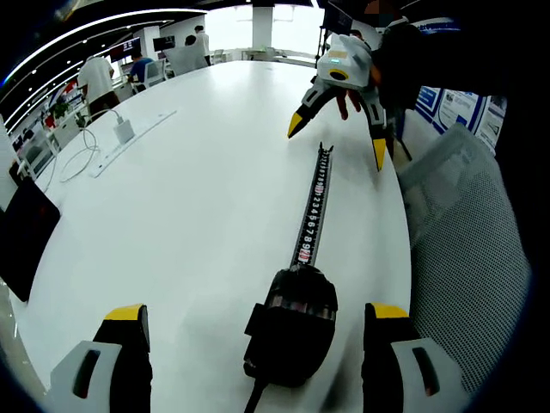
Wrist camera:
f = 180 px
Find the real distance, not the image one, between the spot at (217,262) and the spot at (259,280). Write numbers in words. five centimetres
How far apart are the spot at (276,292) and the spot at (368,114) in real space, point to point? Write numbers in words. twenty-eight centimetres
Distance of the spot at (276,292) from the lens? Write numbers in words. nine centimetres
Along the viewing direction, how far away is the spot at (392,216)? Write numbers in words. twenty-three centimetres
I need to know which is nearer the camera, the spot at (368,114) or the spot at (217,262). the spot at (217,262)
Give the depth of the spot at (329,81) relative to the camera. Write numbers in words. twenty centimetres
